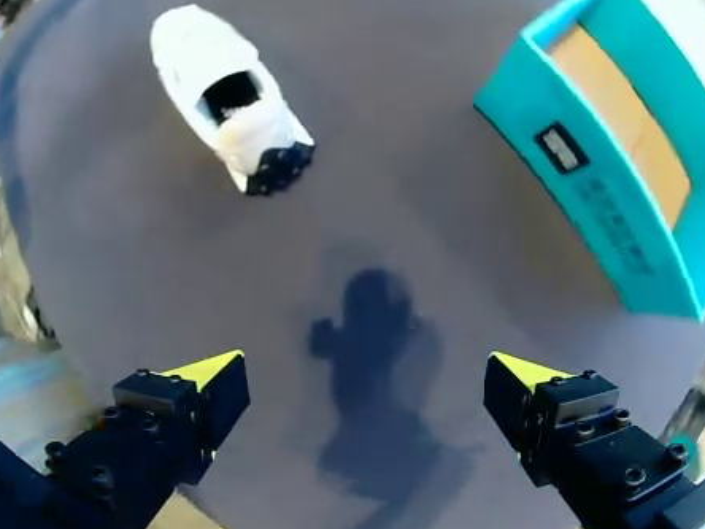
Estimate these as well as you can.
[request] Based on this photo, what's the distance between the spot at (562, 189) and the shoe located at (231, 102)? Roughly is fine.
[reply] The estimated distance from the shoe located at (231, 102) to the spot at (562, 189) is 0.38 metres.
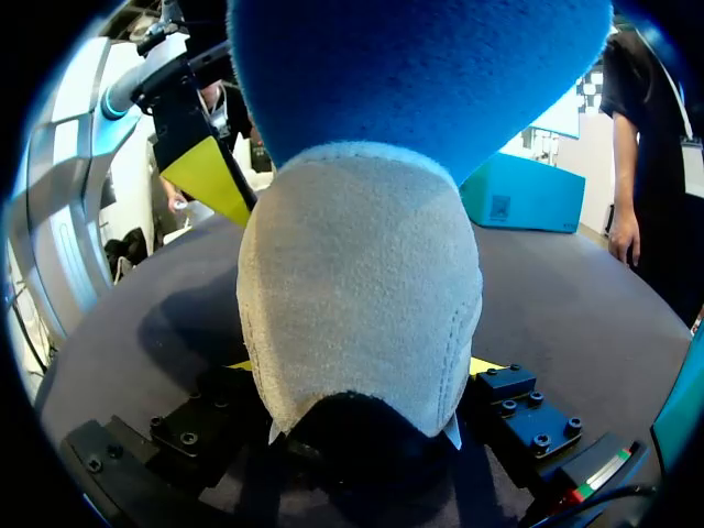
[request] Based on this photo, what's the distance between the spot at (501, 329) and the spot at (260, 374)? Roughly is fine.
[reply] The estimated distance from the spot at (260, 374) to the spot at (501, 329) is 0.17 metres.
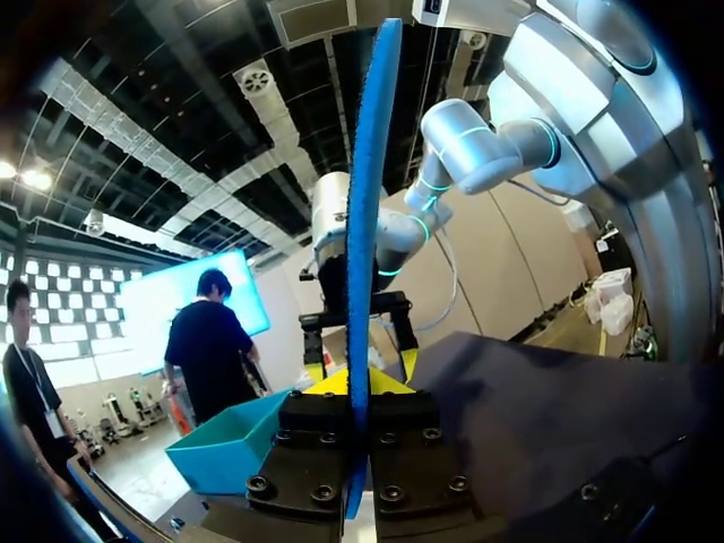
[request] Based on this photo, what's the distance between the spot at (522, 210) and the insole located at (364, 226)? Roughly is fine.
[reply] The estimated distance from the insole located at (364, 226) to the spot at (522, 210) is 2.75 metres.
